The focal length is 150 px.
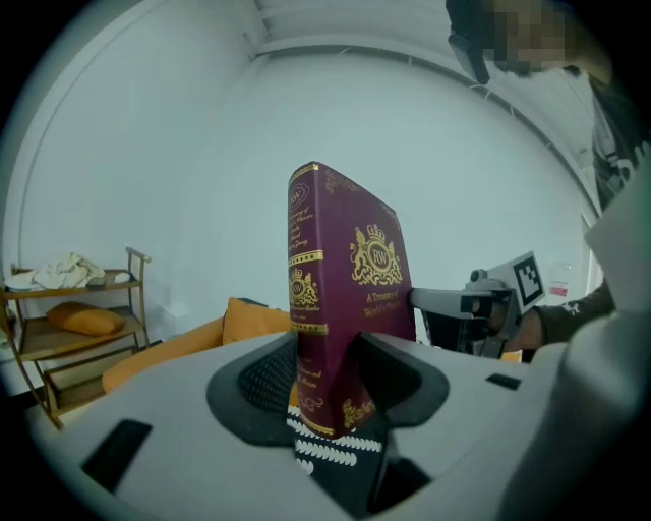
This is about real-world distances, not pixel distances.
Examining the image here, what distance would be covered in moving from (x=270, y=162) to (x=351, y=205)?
2.851ft

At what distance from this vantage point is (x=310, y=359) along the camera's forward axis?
8.6 centimetres

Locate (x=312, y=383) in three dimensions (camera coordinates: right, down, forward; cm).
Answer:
(-0.9, 7.9, 8.3)

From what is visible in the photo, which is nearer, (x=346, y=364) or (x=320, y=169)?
(x=346, y=364)

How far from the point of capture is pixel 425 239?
0.676 m

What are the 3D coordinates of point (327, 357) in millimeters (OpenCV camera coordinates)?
(0, 58, 82)

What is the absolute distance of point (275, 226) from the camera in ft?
2.446

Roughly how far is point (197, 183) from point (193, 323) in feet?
3.009

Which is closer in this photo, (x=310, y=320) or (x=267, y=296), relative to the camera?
(x=310, y=320)

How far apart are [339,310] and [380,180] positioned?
78.2 centimetres

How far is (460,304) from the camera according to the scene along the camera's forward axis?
0.136 metres

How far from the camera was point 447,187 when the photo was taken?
2.157ft

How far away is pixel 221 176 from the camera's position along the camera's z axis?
76.6cm

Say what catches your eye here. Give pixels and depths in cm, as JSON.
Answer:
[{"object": "book", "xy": [341, 305], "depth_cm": 9.5}]

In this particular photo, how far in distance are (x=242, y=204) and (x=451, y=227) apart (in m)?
1.123

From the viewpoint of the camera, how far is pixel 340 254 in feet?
0.336

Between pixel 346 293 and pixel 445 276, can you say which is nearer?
pixel 346 293

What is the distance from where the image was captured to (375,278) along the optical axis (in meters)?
0.116
